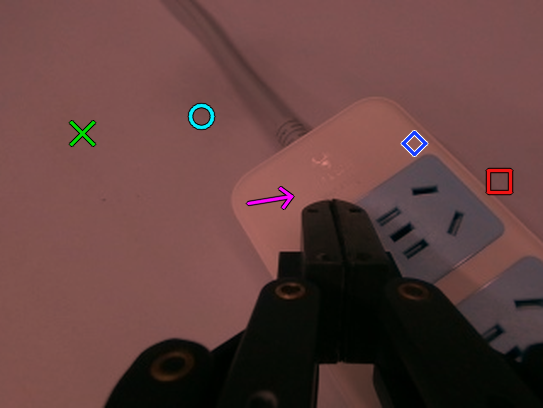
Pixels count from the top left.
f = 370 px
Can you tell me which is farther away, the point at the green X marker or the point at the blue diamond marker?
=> The point at the green X marker.
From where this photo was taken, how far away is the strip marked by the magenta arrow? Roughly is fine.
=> Approx. 12 centimeters.
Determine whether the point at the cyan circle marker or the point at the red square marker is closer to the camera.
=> The point at the red square marker.
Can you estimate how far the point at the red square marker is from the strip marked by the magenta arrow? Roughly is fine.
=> Approx. 8 centimeters.
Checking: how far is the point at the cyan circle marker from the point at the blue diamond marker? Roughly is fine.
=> Approx. 11 centimeters.
